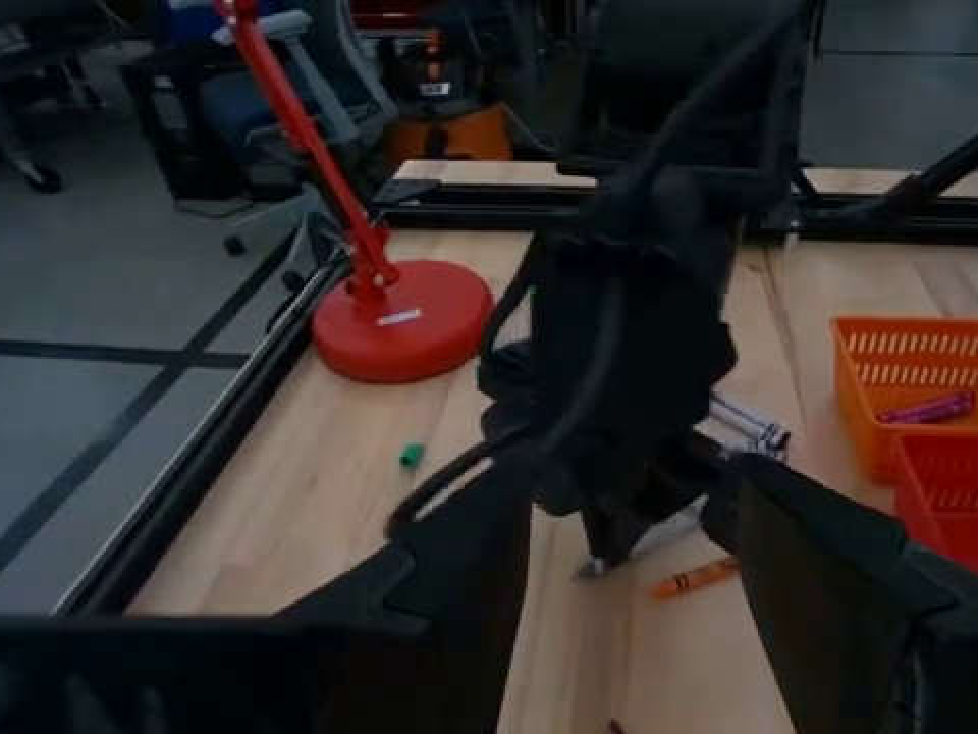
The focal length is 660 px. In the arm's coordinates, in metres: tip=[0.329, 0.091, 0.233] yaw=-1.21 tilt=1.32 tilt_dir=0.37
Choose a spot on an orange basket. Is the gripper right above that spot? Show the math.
Orange basket: at (911, 359)
Where the gripper would land: below the picture
Error right in the picture ~ 0.212 m
Error up in the picture ~ 0.311 m
Picture right, in the arm's axes = (cos(yaw), sin(yaw)) = (cos(-1.21), sin(-1.21)) = (0.353, -0.936)
Picture up, in the arm's axes = (-sin(yaw), cos(yaw)) = (0.936, 0.353)
Move = error right * picture right + error up * picture up = 0.212 * (0.353, -0.936) + 0.311 * (0.936, 0.353) = (0.366, -0.089) m
Target = tip + move = (0.329, 0.091) + (0.366, -0.089) = (0.695, 0.002) m
Distance to move = sqrt(0.366**2 + (-0.089)**2) = 0.377 m
Lined up (within 0.02 m)? 0.377 >= 0.02, so no
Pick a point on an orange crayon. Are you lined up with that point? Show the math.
Orange crayon: at (722, 569)
Where the gripper would land: below the picture
Error right in the picture ~ 0.055 m
Error up in the picture ~ 0.161 m
Picture right, in the arm's axes = (cos(yaw), sin(yaw)) = (cos(-1.21), sin(-1.21)) = (0.353, -0.936)
Picture up, in the arm's axes = (-sin(yaw), cos(yaw)) = (0.936, 0.353)
Move = error right * picture right + error up * picture up = 0.055 * (0.353, -0.936) + 0.161 * (0.936, 0.353) = (0.170, 0.005) m
Target = tip + move = (0.329, 0.091) + (0.170, 0.005) = (0.499, 0.096) m
Distance to move = sqrt(0.170**2 + 0.005**2) = 0.170 m
Lined up (within 0.02 m)? 0.170 >= 0.02, so no
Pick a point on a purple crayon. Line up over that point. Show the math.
Purple crayon: at (956, 404)
Where the gripper would land: below the picture
Error right in the picture ~ 0.238 m
Error up in the picture ~ 0.285 m
Picture right, in the arm's axes = (cos(yaw), sin(yaw)) = (cos(-1.21), sin(-1.21)) = (0.353, -0.936)
Picture up, in the arm's axes = (-sin(yaw), cos(yaw)) = (0.936, 0.353)
Move = error right * picture right + error up * picture up = 0.238 * (0.353, -0.936) + 0.285 * (0.936, 0.353) = (0.351, -0.122) m
Target = tip + move = (0.329, 0.091) + (0.351, -0.122) = (0.680, -0.031) m
Distance to move = sqrt(0.351**2 + (-0.122)**2) = 0.372 m
Lined up before the move (within 0.02 m)? 0.372 >= 0.02, so no
